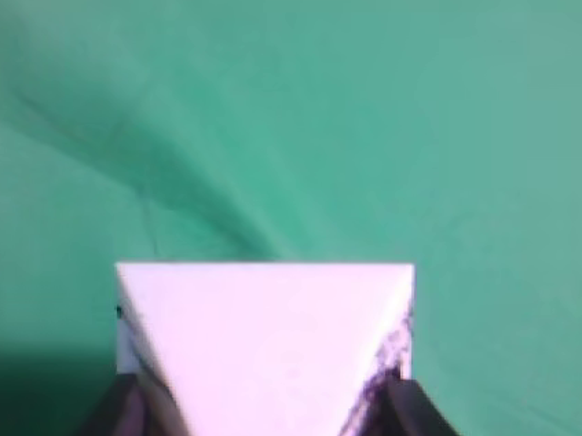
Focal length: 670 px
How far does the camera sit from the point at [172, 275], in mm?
About 111mm.
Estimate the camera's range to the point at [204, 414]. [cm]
About 9.9cm.
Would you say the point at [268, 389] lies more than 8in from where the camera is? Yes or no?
No.
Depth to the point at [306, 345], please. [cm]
About 10.6cm.
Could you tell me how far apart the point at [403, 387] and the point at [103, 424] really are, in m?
About 0.048m.
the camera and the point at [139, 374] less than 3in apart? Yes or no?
No.
